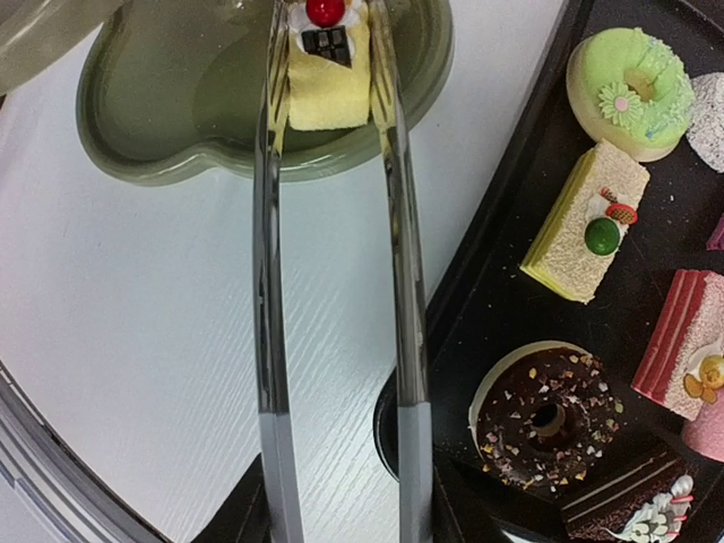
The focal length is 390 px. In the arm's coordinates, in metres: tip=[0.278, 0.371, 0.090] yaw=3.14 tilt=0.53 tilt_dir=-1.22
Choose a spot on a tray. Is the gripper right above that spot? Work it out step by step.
Tray: at (475, 307)
Spot straight below the gripper: (383, 398)
Offset right in the picture ≈ 0.041 m
Offset up in the picture ≈ 0.037 m
Picture right, in the arm's axes = (cos(yaw), sin(yaw)) = (cos(3.14), sin(3.14)) = (-1.000, 0.002)
Picture up, in the arm's axes = (-sin(yaw), cos(yaw)) = (-0.002, -1.000)
Move = offset right * picture right + offset up * picture up = 0.041 * (-1.000, 0.002) + 0.037 * (-0.002, -1.000) = (-0.041, -0.037) m
Target = tip + move = (0.278, 0.371) + (-0.041, -0.037) = (0.237, 0.334) m
Length of the move = sqrt((-0.041)^2 + (-0.037)^2) = 0.055 m
Lined up (within 0.02 m)? 0.055 >= 0.02, so no
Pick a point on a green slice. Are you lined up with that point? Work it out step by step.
Green slice: at (583, 221)
Spot straight below the gripper: (383, 398)
Offset right in the picture ≈ 0.083 m
Offset up in the picture ≈ 0.071 m
Picture right, in the arm's axes = (cos(yaw), sin(yaw)) = (cos(3.14), sin(3.14)) = (-1.000, 0.002)
Picture up, in the arm's axes = (-sin(yaw), cos(yaw)) = (-0.002, -1.000)
Move = offset right * picture right + offset up * picture up = 0.083 * (-1.000, 0.002) + 0.071 * (-0.002, -1.000) = (-0.083, -0.071) m
Target = tip + move = (0.278, 0.371) + (-0.083, -0.071) = (0.195, 0.300) m
Length of the move = sqrt((-0.083)^2 + (-0.071)^2) = 0.109 m
Lined up (within 0.02 m)? 0.109 >= 0.02, so no
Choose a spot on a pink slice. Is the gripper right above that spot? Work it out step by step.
Pink slice: at (679, 341)
Spot straight below the gripper: (383, 398)
Offset right in the picture ≈ 0.137 m
Offset up in the picture ≈ 0.019 m
Picture right, in the arm's axes = (cos(yaw), sin(yaw)) = (cos(3.14), sin(3.14)) = (-1.000, 0.002)
Picture up, in the arm's axes = (-sin(yaw), cos(yaw)) = (-0.002, -1.000)
Move = offset right * picture right + offset up * picture up = 0.137 * (-1.000, 0.002) + 0.019 * (-0.002, -1.000) = (-0.137, -0.019) m
Target = tip + move = (0.278, 0.371) + (-0.137, -0.019) = (0.141, 0.352) m
Length of the move = sqrt((-0.137)^2 + (-0.019)^2) = 0.138 m
Lined up (within 0.02 m)? 0.138 >= 0.02, so no
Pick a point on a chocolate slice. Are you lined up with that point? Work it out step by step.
Chocolate slice: at (622, 498)
Spot straight below the gripper: (383, 398)
Offset right in the picture ≈ 0.120 m
Offset up in the picture ≈ -0.061 m
Picture right, in the arm's axes = (cos(yaw), sin(yaw)) = (cos(3.14), sin(3.14)) = (-1.000, 0.002)
Picture up, in the arm's axes = (-sin(yaw), cos(yaw)) = (-0.002, -1.000)
Move = offset right * picture right + offset up * picture up = 0.120 * (-1.000, 0.002) + (-0.061) * (-0.002, -1.000) = (-0.120, 0.061) m
Target = tip + move = (0.278, 0.371) + (-0.120, 0.061) = (0.158, 0.432) m
Length of the move = sqrt((-0.120)^2 + 0.061^2) = 0.135 m
Lined up (within 0.02 m)? 0.135 >= 0.02, so no
